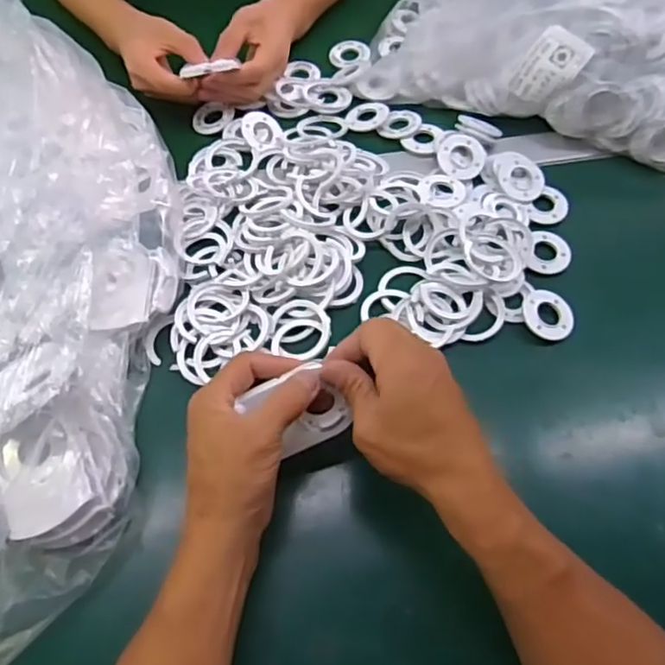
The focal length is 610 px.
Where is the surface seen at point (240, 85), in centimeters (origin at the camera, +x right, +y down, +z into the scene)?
(-8.8, -23.7, 58.1)

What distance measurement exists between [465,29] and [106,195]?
1.295 ft

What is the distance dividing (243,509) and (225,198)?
303 mm

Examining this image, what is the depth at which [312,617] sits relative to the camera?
399 millimetres

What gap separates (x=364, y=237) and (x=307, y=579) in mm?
283

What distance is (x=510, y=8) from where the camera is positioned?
577mm

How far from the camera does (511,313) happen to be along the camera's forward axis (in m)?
0.500

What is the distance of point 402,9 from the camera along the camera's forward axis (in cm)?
67.1

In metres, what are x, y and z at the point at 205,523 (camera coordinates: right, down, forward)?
(-0.075, 0.114, 0.361)

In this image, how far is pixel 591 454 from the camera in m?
0.451

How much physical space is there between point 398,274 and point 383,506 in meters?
0.194

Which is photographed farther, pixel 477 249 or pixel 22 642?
pixel 477 249

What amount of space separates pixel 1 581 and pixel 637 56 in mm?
669

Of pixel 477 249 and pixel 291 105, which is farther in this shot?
pixel 291 105

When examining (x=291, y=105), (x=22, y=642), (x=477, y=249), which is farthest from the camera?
(x=291, y=105)

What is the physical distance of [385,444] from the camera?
0.357 meters

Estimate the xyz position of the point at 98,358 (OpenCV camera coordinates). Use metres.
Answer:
(-0.171, 0.019, 0.443)

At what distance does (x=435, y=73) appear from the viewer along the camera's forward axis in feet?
1.979

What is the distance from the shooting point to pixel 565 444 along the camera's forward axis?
0.460 metres

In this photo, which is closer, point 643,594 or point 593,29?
point 643,594

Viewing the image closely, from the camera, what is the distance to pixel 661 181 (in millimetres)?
586

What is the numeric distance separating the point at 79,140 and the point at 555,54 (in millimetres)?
424

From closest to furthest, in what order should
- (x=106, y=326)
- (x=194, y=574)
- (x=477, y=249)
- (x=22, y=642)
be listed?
(x=194, y=574) < (x=22, y=642) < (x=106, y=326) < (x=477, y=249)
